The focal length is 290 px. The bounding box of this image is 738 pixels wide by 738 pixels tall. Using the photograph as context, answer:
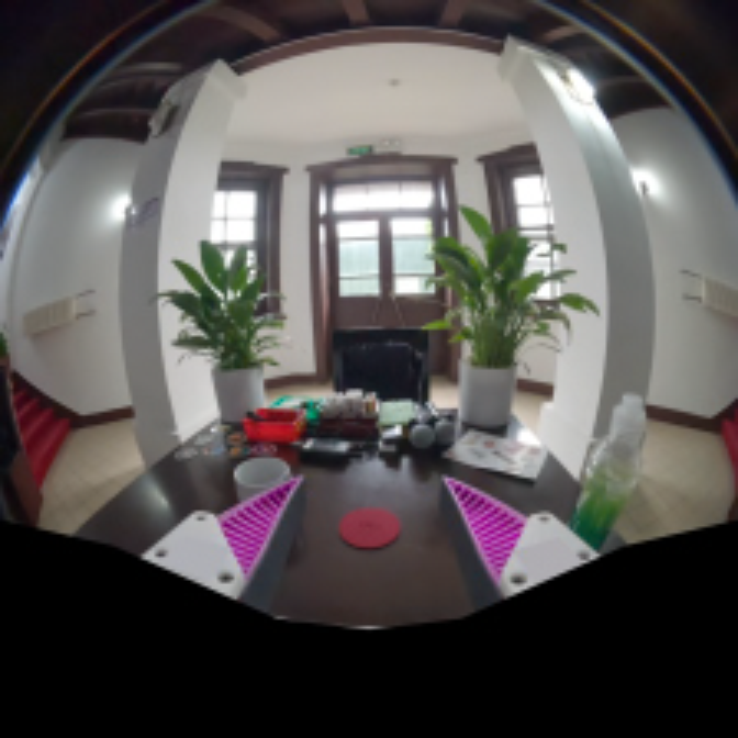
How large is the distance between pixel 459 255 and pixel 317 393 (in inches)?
113.86

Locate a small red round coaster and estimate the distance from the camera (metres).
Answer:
(370, 525), 0.377 metres

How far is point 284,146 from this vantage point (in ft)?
9.41

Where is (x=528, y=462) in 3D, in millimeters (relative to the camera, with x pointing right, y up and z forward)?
(318, -192, 494)

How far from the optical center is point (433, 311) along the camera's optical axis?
3.69m

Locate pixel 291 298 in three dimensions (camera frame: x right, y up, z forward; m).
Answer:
(-1.013, 0.885, 3.516)

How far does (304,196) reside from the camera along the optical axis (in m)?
3.18

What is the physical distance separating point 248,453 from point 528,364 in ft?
10.79

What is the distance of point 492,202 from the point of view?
9.209 feet

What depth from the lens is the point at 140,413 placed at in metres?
1.25

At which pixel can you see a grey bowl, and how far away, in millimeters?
[258,476], 402 millimeters

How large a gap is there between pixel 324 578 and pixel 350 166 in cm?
390.9

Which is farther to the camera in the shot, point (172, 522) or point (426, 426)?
point (426, 426)

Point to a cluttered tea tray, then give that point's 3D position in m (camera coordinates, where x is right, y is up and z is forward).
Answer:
(340,426), at (-0.072, -0.143, 0.684)

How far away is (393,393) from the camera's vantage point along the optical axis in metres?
1.15

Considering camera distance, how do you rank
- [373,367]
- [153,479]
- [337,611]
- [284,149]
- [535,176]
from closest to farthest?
[337,611]
[153,479]
[373,367]
[535,176]
[284,149]

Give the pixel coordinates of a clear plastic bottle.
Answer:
(607,472)

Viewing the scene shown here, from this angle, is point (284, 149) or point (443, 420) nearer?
point (443, 420)

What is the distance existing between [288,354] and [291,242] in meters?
1.47

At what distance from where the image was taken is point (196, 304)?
23.14 inches

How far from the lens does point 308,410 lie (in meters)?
0.74
